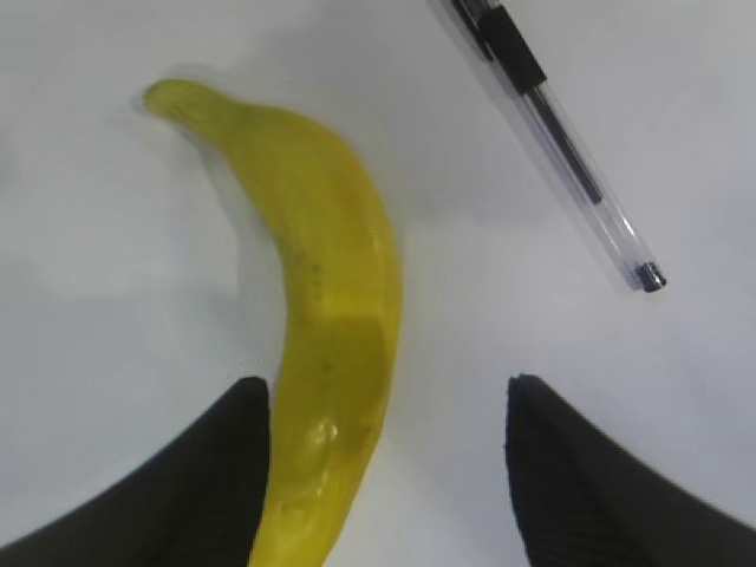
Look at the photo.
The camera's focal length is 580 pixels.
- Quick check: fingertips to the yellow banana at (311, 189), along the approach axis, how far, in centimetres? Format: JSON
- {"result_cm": 6.0}
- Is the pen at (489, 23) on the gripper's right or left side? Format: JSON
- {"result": "right"}
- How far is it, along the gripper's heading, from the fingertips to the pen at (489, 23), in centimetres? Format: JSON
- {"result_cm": 11.1}
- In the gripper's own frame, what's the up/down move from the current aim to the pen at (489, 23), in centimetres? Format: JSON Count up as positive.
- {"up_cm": 7.8}
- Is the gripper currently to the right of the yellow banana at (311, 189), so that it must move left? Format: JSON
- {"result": true}
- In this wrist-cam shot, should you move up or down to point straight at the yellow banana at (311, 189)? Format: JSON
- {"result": "up"}
